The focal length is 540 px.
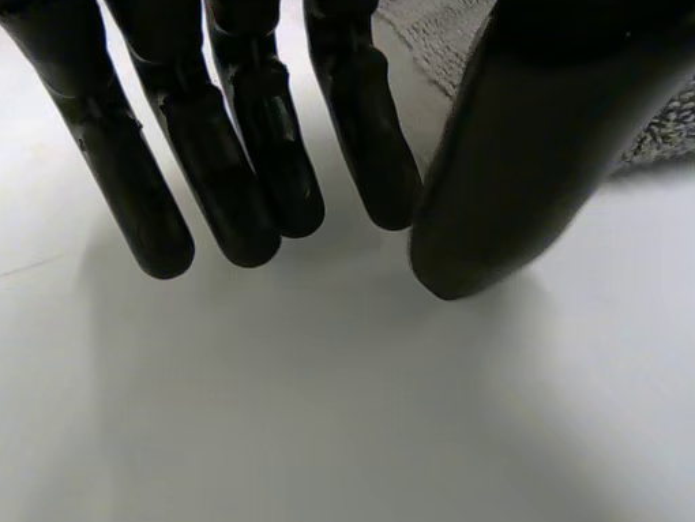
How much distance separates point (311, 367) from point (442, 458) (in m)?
0.040

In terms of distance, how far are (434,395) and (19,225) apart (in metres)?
0.162

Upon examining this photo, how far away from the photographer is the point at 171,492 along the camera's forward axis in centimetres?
12.7

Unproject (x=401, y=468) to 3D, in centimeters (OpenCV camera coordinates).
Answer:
(1.2, 4.8, 12.2)

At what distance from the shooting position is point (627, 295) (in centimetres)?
13.9

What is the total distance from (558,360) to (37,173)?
7.99 inches

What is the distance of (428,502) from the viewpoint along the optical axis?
11.7cm

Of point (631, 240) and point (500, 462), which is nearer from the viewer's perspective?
point (500, 462)

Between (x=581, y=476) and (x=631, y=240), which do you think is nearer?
(x=581, y=476)

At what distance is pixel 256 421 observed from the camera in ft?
0.439

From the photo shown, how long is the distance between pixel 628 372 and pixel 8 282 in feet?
0.617

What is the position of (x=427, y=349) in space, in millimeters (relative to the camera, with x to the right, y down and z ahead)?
(20, 23, 138)

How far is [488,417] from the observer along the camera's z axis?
4.96 inches

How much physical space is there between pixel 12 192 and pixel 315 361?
150 mm

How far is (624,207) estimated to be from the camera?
154mm

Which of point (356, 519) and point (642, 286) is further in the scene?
point (642, 286)

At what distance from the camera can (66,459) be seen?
0.445ft

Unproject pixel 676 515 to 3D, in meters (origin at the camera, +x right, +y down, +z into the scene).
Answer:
(0.067, 0.052, 0.110)

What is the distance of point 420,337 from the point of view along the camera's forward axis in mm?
141

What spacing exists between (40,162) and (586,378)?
21.5 cm

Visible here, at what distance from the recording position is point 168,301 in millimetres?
161
